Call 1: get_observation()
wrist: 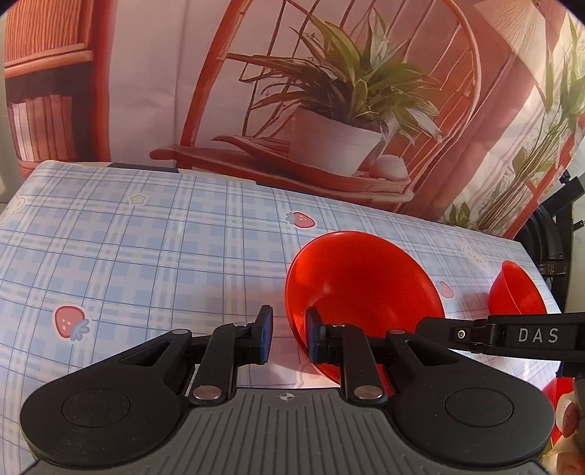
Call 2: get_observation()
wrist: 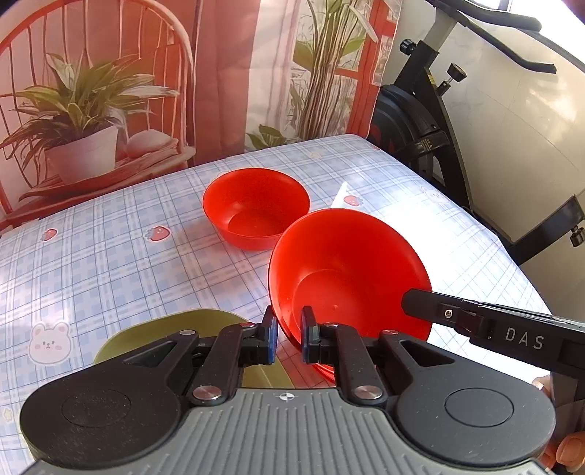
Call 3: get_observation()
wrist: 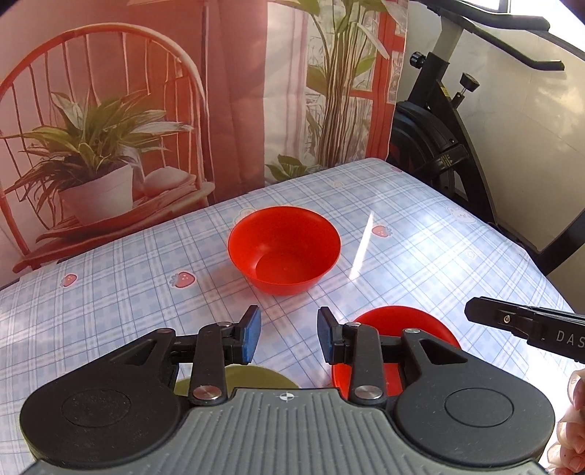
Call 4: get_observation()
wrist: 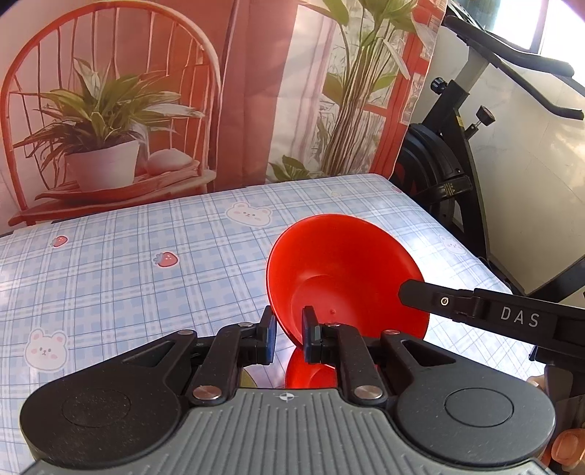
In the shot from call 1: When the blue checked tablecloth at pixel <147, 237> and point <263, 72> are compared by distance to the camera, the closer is the blue checked tablecloth at pixel <147, 237>.
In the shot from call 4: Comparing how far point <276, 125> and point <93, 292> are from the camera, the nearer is point <93, 292>.
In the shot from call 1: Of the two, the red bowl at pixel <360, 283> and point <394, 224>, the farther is point <394, 224>.
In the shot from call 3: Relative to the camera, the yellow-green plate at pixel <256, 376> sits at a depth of 20cm.
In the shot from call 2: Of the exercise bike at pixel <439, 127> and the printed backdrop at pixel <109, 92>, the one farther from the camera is the exercise bike.
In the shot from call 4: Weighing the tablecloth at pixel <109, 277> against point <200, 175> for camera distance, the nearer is the tablecloth at pixel <109, 277>.
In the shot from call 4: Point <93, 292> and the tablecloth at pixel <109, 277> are 3cm apart.
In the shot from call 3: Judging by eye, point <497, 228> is 59cm from the camera.
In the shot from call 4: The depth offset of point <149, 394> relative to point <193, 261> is -26cm.
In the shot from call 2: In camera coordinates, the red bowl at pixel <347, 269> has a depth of 19cm.
